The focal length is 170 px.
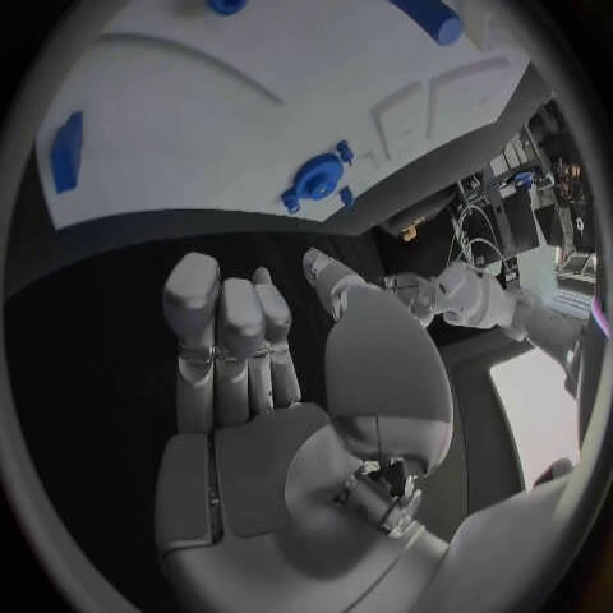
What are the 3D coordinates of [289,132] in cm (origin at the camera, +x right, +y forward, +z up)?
(-0.9, 10.9, 11.0)

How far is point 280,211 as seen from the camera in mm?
230

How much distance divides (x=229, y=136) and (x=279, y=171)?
68 mm

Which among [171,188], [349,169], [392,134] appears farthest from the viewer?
[349,169]

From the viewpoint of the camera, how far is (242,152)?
0.110m

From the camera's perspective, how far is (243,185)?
0.146 meters

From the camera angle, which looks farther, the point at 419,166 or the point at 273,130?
the point at 419,166

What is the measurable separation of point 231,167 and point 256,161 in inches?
0.84

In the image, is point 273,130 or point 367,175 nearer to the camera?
point 273,130

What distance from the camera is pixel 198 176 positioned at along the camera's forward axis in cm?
10.8

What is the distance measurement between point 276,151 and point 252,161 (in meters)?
0.022

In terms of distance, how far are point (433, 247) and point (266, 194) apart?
116.84 inches

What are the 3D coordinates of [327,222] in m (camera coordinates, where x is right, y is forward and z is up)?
(0.064, 0.393, 0.160)

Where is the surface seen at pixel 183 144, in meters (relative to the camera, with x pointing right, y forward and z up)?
(-0.076, 0.076, 0.083)

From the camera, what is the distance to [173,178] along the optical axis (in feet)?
0.306

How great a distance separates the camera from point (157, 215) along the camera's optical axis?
117 mm

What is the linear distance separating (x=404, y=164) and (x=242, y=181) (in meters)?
0.256

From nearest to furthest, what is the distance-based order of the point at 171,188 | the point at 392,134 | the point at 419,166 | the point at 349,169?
the point at 171,188 < the point at 392,134 < the point at 349,169 < the point at 419,166

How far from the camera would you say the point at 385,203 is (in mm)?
419

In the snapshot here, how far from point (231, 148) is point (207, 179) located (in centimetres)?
3.2

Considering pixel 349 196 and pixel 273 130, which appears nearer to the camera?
pixel 273 130

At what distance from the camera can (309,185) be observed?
0.563ft

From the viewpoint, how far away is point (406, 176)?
287 millimetres
